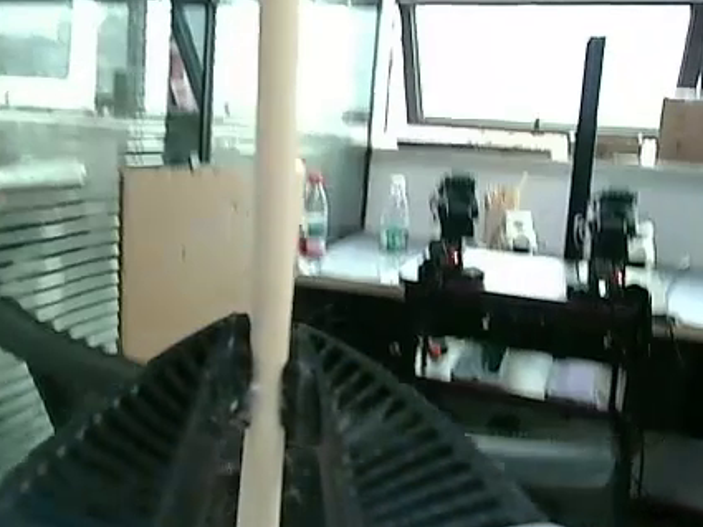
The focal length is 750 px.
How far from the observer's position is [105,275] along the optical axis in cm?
108.6

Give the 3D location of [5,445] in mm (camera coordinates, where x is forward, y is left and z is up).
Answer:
(955, 446, -235)

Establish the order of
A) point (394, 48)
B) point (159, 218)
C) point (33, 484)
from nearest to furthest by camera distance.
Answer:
1. point (33, 484)
2. point (159, 218)
3. point (394, 48)

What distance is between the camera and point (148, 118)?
3.682 feet

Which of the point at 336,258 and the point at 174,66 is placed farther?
the point at 336,258

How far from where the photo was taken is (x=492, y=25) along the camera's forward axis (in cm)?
175.0

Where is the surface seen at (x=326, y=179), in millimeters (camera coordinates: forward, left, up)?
(1667, 55, 188)

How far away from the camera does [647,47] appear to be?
1.66 meters

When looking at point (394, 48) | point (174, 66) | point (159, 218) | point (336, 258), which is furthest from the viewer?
point (394, 48)

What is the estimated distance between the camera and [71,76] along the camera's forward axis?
986 millimetres

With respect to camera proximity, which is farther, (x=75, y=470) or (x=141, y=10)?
(x=141, y=10)

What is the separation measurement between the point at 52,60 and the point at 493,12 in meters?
1.12

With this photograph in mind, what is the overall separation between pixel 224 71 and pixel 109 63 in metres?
0.21

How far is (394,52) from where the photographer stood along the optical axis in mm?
1836

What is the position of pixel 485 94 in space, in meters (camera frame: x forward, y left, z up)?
(1.788, -0.315, 0.399)

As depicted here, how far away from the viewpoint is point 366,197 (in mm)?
1880

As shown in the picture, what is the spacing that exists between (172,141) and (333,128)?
0.56 m

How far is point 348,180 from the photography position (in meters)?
1.76

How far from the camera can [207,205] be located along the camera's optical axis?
1.00 metres

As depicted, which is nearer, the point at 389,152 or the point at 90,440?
the point at 90,440

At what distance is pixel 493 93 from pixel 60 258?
114.0 centimetres

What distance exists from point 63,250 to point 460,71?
43.88 inches

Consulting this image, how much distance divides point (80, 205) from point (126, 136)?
134 mm
